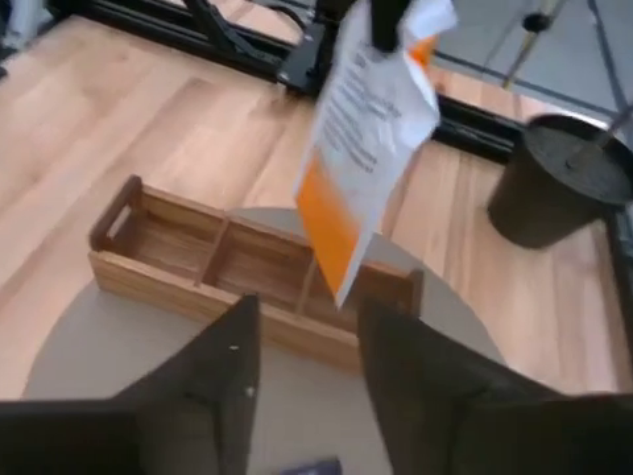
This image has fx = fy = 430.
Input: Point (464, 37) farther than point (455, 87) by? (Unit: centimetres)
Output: 210.2cm
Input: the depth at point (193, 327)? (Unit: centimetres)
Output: 33.1cm
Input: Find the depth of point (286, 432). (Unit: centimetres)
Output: 30.2cm
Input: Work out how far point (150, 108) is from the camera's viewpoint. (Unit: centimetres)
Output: 47.3cm
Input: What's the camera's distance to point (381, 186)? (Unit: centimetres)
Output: 10.1cm
